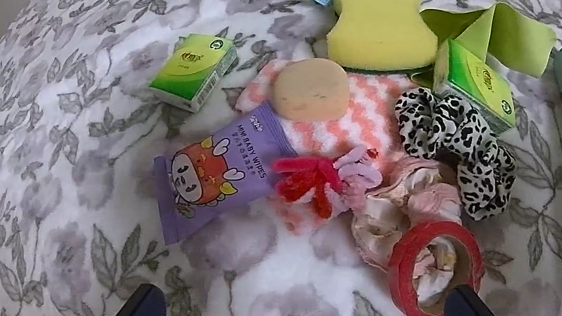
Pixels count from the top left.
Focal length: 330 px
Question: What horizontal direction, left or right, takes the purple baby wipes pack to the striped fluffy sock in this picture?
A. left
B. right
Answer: B

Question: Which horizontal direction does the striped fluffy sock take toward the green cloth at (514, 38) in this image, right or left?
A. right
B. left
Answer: A

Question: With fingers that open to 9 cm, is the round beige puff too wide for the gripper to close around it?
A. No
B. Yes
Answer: A

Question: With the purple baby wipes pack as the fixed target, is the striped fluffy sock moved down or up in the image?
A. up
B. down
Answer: B

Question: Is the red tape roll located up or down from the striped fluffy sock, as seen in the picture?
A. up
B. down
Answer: B

